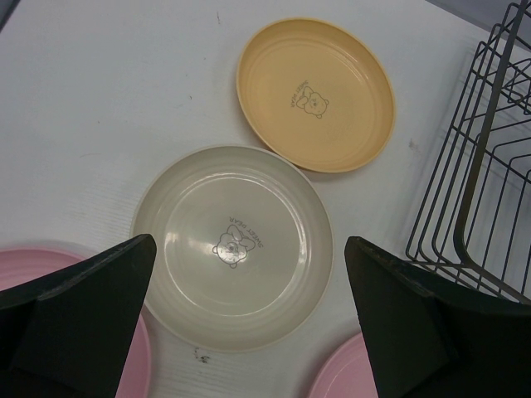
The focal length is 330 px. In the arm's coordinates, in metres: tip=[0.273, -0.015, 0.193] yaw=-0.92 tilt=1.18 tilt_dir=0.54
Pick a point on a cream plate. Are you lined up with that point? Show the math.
Cream plate: at (232, 245)
Going straight down, the gripper lands at: (206, 270)
Offset right in the image: about 0.025 m
Offset up in the image: about 0.026 m
Image right, in the arm's axes = (cos(yaw), sin(yaw)) = (cos(-0.92), sin(-0.92)) = (0.606, -0.796)
Image up, in the arm's axes = (-sin(yaw), cos(yaw)) = (0.796, 0.606)
Move = offset right * image right + offset up * image up = 0.025 * (0.606, -0.796) + 0.026 * (0.796, 0.606) = (0.036, -0.004) m
Target = tip + move = (0.273, -0.015) + (0.036, -0.004) = (0.309, -0.019) m
Length of the move = sqrt(0.036^2 + (-0.004)^2) = 0.036 m
Lined up (within 0.02 m)? 0.036 >= 0.02, so no
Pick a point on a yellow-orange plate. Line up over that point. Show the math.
Yellow-orange plate: at (315, 93)
Going straight down, the gripper lands at: (206, 270)
Offset right in the image: about 0.120 m
Offset up in the image: about 0.218 m
Image right, in the arm's axes = (cos(yaw), sin(yaw)) = (cos(-0.92), sin(-0.92)) = (0.606, -0.796)
Image up, in the arm's axes = (-sin(yaw), cos(yaw)) = (0.796, 0.606)
Move = offset right * image right + offset up * image up = 0.120 * (0.606, -0.796) + 0.218 * (0.796, 0.606) = (0.246, 0.037) m
Target = tip + move = (0.273, -0.015) + (0.246, 0.037) = (0.519, 0.022) m
Length of the move = sqrt(0.246^2 + 0.037^2) = 0.249 m
Lined up before the move (within 0.02 m)? 0.249 >= 0.02, so no
